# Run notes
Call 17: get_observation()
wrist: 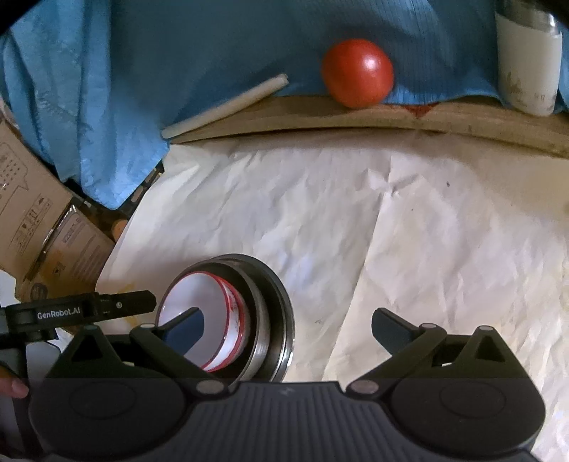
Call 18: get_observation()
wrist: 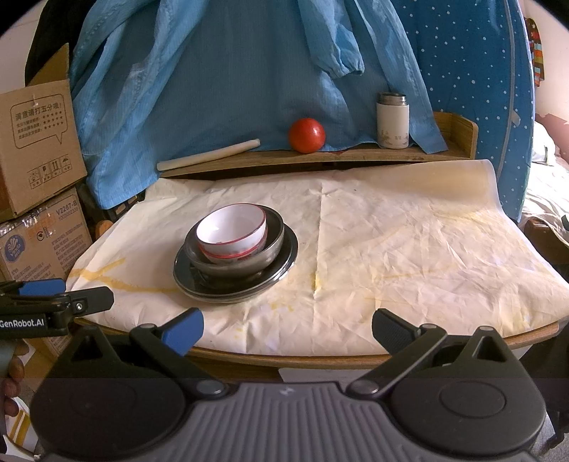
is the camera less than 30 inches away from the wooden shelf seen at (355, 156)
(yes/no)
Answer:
yes
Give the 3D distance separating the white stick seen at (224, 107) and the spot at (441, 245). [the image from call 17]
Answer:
12.5 inches
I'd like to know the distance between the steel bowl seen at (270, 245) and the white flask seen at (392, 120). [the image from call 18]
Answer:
13.8 inches
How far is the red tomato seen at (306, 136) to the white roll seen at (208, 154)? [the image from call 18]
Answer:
8.4 inches
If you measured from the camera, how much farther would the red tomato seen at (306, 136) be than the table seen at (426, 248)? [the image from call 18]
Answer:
5.2 inches
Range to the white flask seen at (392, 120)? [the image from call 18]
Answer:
17.1 inches
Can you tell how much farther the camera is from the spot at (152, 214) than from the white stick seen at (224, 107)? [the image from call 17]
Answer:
3.3 inches
